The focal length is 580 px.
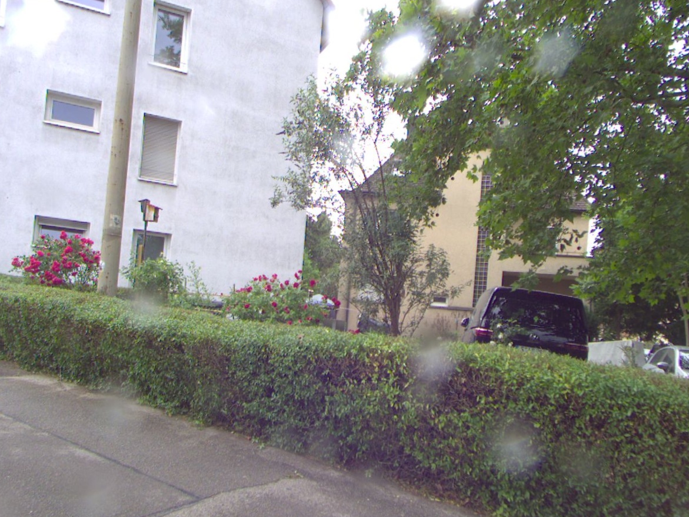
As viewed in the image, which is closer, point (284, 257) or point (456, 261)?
point (284, 257)

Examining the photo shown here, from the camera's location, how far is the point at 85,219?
13.3 meters

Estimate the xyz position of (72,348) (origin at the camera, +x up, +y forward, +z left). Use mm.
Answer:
(-1043, 6836, 3297)

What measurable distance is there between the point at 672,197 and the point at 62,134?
1220 centimetres

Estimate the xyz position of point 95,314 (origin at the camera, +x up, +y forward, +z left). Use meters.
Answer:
(-0.62, 6.57, 2.88)

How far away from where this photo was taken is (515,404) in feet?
12.5

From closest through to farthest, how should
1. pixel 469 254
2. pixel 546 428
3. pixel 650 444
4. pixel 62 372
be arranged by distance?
pixel 650 444 → pixel 546 428 → pixel 62 372 → pixel 469 254

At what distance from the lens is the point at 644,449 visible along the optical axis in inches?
133

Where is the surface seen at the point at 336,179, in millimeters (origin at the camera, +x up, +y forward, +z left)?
(959, 7484, 113)

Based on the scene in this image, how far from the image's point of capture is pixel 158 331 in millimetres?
5922

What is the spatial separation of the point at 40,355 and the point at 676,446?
718 cm

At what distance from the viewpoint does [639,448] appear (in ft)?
11.1

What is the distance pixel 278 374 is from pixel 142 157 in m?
10.7

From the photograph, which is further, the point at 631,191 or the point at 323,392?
the point at 631,191

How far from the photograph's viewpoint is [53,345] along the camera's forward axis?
7.13 m

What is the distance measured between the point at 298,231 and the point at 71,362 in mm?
9074

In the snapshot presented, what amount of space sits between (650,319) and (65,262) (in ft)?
69.9

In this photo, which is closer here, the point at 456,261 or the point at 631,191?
the point at 631,191

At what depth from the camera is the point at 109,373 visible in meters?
6.95

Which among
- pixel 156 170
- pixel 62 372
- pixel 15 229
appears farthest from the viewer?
pixel 156 170

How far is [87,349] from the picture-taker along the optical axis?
22.0ft

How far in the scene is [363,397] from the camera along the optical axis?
177 inches

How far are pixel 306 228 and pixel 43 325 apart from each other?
9084mm
